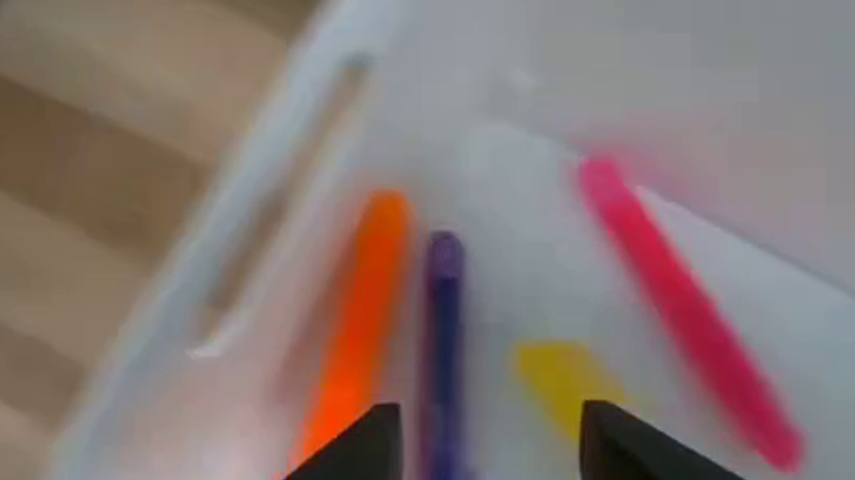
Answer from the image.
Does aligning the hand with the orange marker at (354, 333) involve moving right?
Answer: Nope.
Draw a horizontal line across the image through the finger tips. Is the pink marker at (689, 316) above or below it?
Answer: Above.
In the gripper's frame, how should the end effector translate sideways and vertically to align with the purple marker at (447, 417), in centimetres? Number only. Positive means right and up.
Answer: -0.8, -2.5
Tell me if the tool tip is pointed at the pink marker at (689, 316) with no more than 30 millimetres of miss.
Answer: Nope.
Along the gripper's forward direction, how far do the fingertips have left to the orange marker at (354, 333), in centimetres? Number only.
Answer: 5.3
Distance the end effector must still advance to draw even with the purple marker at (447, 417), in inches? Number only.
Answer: 1.9
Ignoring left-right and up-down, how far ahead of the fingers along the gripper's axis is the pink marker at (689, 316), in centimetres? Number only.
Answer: 6.6
